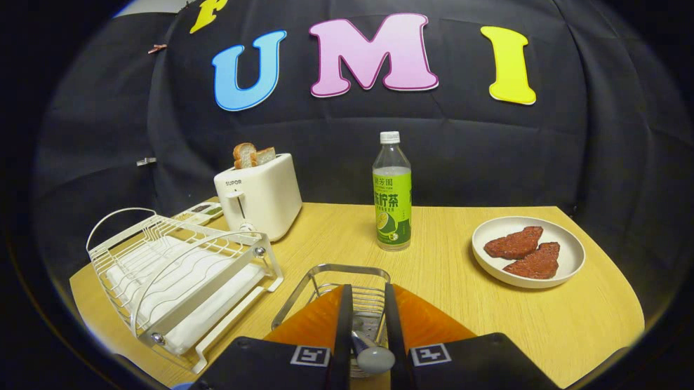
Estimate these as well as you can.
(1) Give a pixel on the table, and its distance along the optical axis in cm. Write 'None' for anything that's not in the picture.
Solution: (515, 318), 18.9 centimetres
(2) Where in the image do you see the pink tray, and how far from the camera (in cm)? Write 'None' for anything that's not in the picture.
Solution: None
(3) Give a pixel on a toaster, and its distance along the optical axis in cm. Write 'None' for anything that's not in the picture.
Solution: (259, 198), 36.8 centimetres
